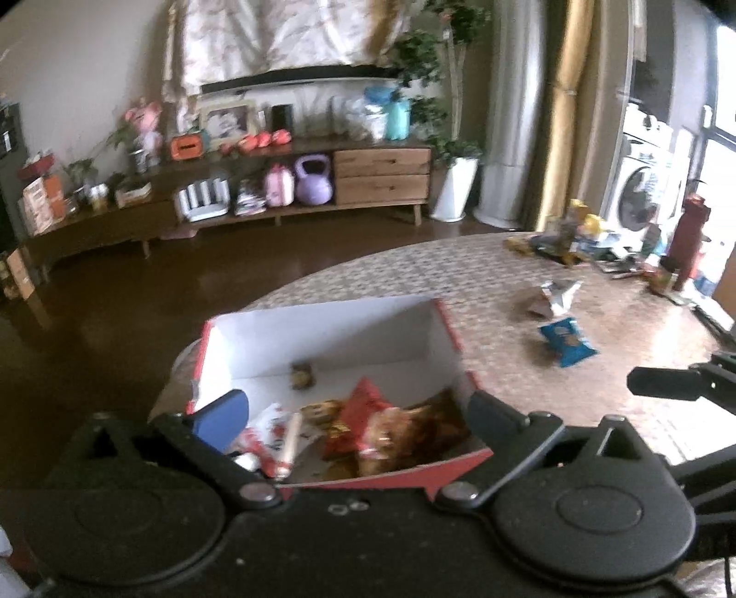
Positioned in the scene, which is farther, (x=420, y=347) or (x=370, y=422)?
(x=420, y=347)

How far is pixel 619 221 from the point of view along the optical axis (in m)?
1.713

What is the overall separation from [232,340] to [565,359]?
465 mm

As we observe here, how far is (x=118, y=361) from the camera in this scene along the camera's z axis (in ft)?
3.662

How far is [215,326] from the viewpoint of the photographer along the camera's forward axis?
38.5 centimetres

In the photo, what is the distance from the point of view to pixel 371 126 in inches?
60.11

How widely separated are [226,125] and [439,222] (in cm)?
135.3

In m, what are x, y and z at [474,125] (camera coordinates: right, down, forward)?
(0.669, -1.104, 1.713)

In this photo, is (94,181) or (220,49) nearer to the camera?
(220,49)

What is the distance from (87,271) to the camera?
159.3cm

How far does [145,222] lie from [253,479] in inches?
75.31

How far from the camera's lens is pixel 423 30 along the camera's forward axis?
1.328m

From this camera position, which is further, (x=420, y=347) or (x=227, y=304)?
(x=227, y=304)

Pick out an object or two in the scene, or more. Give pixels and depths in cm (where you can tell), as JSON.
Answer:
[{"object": "patterned round table", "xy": [506, 275], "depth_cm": 64.4}, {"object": "blue snack packet", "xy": [568, 342], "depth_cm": 45.3}, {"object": "dark red flask", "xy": [687, 239]}, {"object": "red cardboard box", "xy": [449, 331], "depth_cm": 37.0}, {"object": "torn silver wrapper", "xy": [554, 296], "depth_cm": 55.5}]

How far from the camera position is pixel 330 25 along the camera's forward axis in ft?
4.115

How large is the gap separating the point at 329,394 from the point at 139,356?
109.9cm

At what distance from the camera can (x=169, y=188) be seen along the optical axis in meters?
1.547

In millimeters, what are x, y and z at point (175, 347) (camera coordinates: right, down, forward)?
(-715, 128, 1190)
